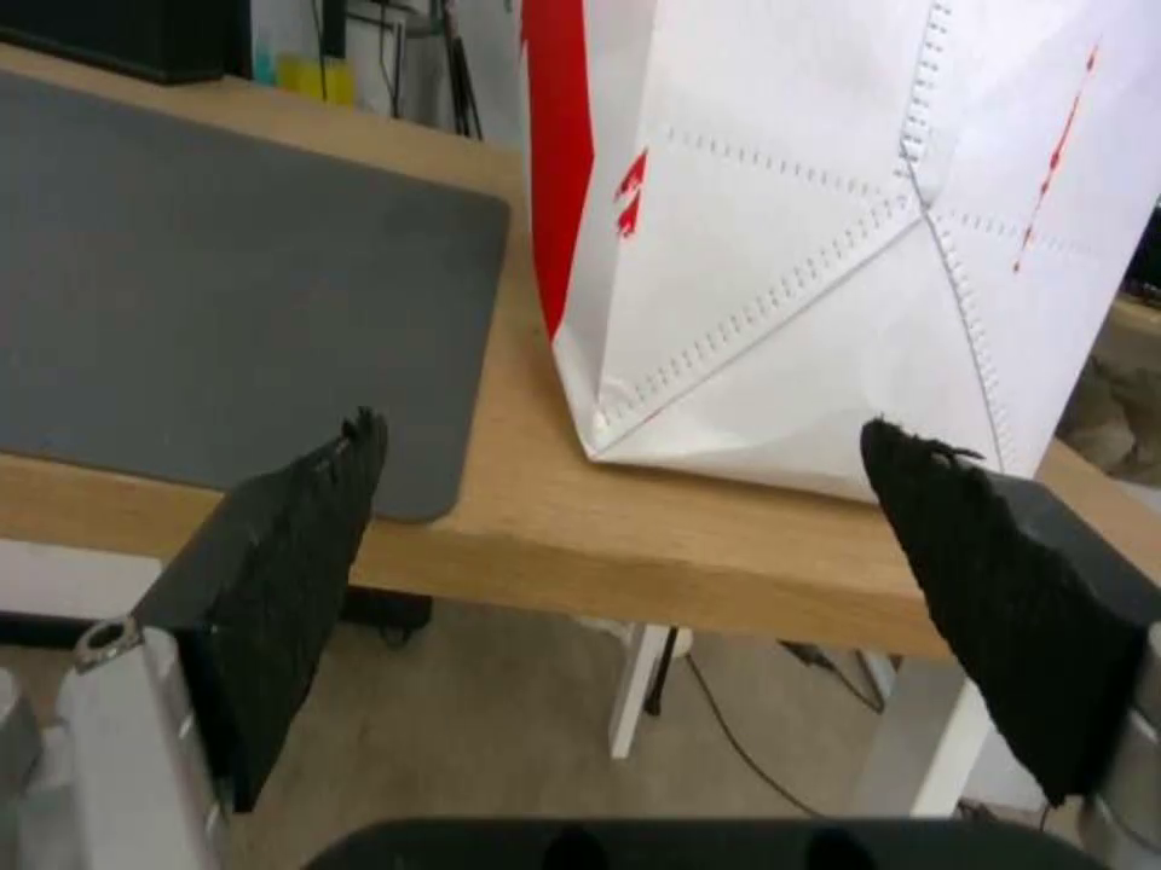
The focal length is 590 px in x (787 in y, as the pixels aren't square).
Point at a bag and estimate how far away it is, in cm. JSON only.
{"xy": [847, 243], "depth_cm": 20.1}
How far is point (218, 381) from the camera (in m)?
0.23
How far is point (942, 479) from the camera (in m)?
0.10
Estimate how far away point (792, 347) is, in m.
0.21
